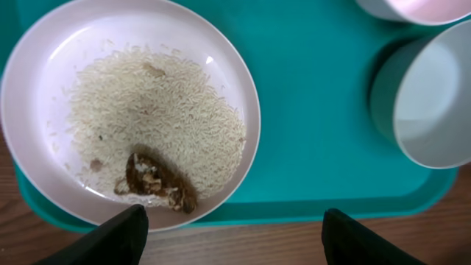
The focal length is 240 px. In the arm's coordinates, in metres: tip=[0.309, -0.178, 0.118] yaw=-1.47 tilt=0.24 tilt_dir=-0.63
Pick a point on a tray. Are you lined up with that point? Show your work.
Tray: pixel (314, 46)
Where the gripper would land: (213, 135)
Error right in the picture ≈ 0.089 m
Error up in the picture ≈ 0.074 m
Picture right, in the arm's axes = (cos(yaw), sin(yaw)) = (cos(-1.47), sin(-1.47)) = (0.101, -0.995)
Picture up, in the arm's axes = (-sin(yaw), cos(yaw)) = (0.995, 0.101)
Move = error right × picture right + error up × picture up = 0.089 × (0.101, -0.995) + 0.074 × (0.995, 0.101) = (0.083, -0.081) m
New position = tip + move = (0.309, -0.178) + (0.083, -0.081) = (0.392, -0.259) m
Length of the move = √(0.083² + (-0.081)²) = 0.116 m
Lined up (within 0.02 m)? 0.116 ≥ 0.02, so no
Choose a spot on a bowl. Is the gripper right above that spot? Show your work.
Bowl: pixel (59, 45)
Where the gripper would land: (213, 135)
Error right in the picture ≈ -0.105 m
Error up in the picture ≈ 0.072 m
Picture right, in the arm's axes = (cos(yaw), sin(yaw)) = (cos(-1.47), sin(-1.47)) = (0.101, -0.995)
Picture up, in the arm's axes = (-sin(yaw), cos(yaw)) = (0.995, 0.101)
Move = error right × picture right + error up × picture up = -0.105 × (0.101, -0.995) + 0.072 × (0.995, 0.101) = (0.061, 0.112) m
New position = tip + move = (0.309, -0.178) + (0.061, 0.112) = (0.370, -0.066) m
Length of the move = √(0.061² + 0.112²) = 0.128 m
Lined up (within 0.02 m)? 0.128 ≥ 0.02, so no
